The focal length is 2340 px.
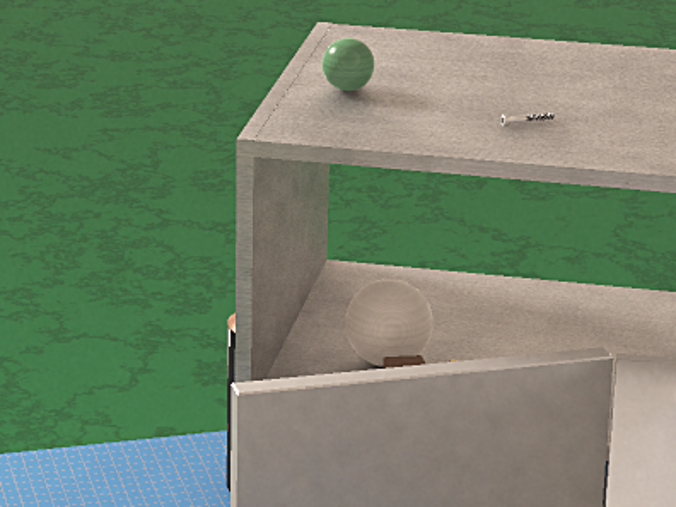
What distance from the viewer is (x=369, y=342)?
4.628 ft

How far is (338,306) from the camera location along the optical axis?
1.521 metres

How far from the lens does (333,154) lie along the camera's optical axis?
1310 mm

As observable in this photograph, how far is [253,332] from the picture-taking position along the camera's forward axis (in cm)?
136.5

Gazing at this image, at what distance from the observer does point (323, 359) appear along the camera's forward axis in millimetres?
1445

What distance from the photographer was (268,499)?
124.4 centimetres

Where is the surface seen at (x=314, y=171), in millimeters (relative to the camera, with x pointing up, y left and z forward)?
(53, 15, 1518)

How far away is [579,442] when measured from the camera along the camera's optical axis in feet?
4.212

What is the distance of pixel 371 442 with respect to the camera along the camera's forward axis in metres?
1.248

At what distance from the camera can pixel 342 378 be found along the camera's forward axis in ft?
4.054
